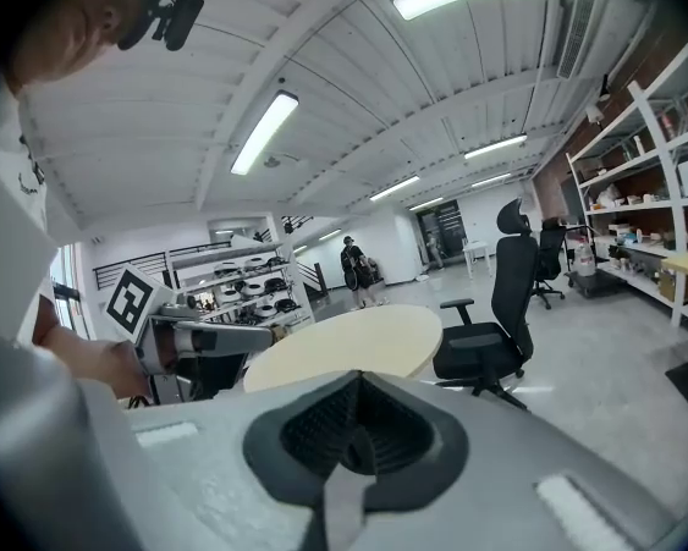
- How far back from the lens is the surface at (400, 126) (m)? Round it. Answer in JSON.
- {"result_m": 2.0}
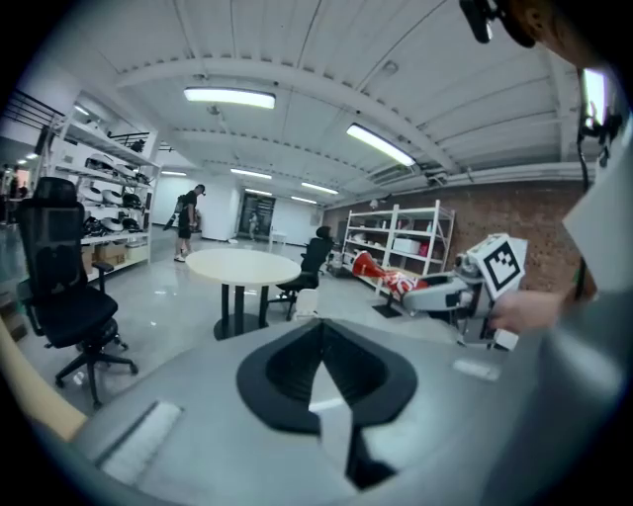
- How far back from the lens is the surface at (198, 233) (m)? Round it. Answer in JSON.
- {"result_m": 4.4}
